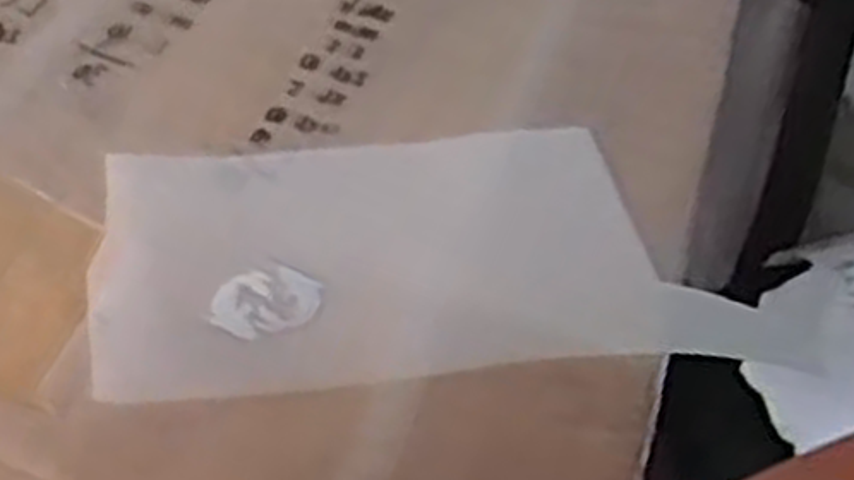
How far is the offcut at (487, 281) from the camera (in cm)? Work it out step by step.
Edge pixels: (92, 376), (801, 332)
True span: about 27.1 cm
Span in the image = sqrt((801 - 92)^2 + (376 - 332)^2) = 710 px
Focal length: about 1330 px
Depth = focal length * true span / span in the image = 1330 * 27.1 / 710 = 50.8 cm
